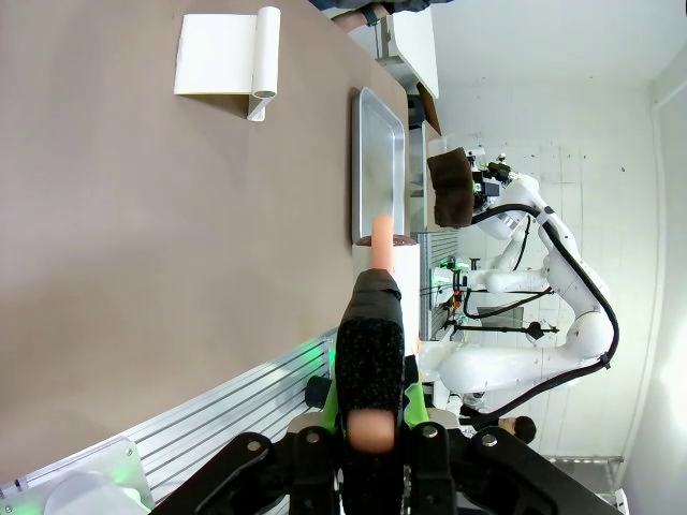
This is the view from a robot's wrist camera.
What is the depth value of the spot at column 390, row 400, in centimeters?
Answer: It's about 10.0 cm away.
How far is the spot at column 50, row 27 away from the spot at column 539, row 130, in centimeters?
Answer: Just about 390.0 cm.
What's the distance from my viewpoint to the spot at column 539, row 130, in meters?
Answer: Its depth is about 3.294 m.
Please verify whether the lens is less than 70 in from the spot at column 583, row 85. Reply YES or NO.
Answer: NO.
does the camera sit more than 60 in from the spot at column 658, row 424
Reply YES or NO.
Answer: YES.
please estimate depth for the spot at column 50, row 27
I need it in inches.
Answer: It's 8.6 in away.
